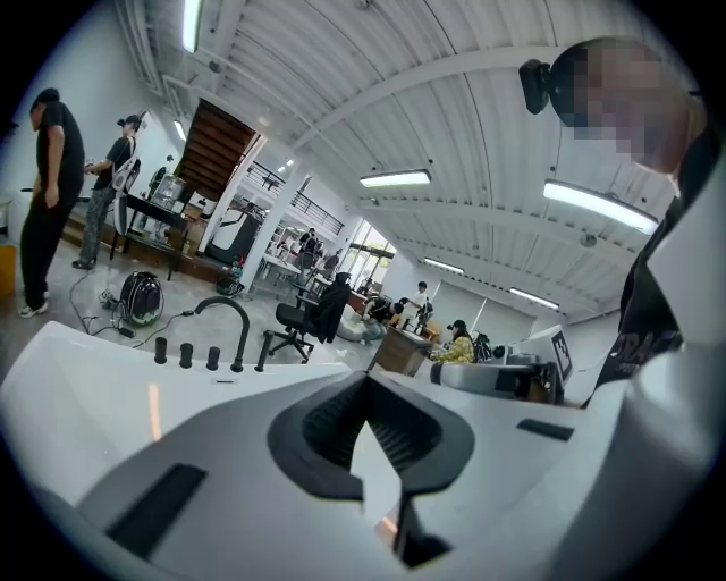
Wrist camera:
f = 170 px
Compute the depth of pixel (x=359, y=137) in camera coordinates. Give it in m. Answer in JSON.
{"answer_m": 2.09}
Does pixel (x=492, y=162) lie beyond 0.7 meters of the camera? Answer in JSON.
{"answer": true}
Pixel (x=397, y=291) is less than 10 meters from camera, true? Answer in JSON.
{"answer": true}
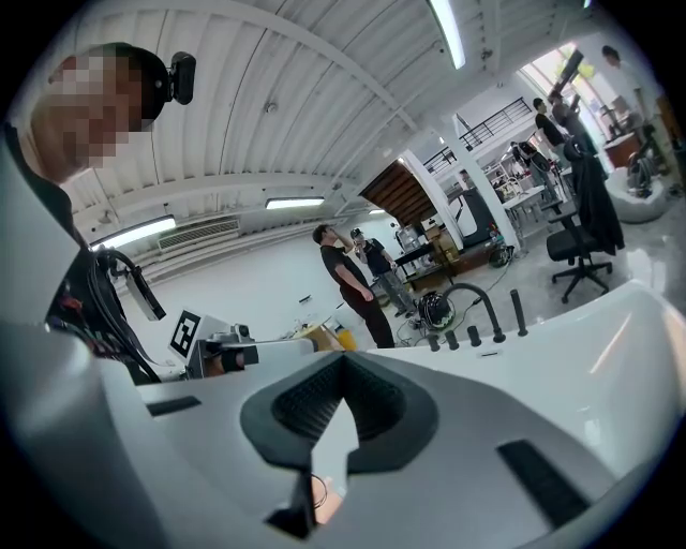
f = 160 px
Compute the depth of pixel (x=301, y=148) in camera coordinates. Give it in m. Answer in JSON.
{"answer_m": 2.06}
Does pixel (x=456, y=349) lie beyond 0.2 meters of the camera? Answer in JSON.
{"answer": true}
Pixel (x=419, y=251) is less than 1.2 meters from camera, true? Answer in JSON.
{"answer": false}
